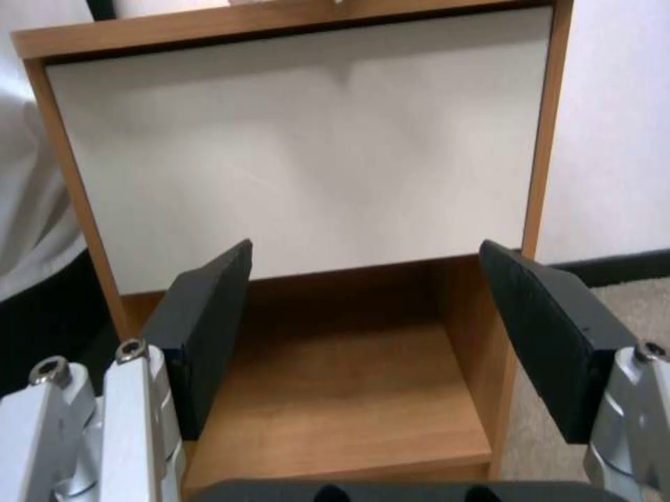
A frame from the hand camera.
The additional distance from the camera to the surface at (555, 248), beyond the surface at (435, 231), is 38.2 cm.
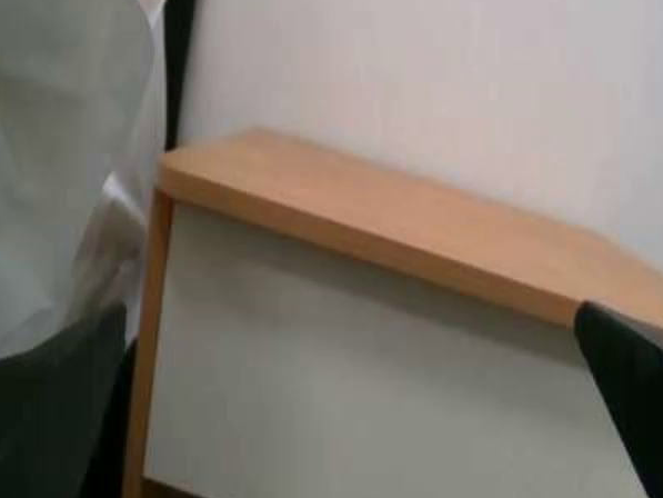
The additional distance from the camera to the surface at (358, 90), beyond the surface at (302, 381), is 30.1 cm.
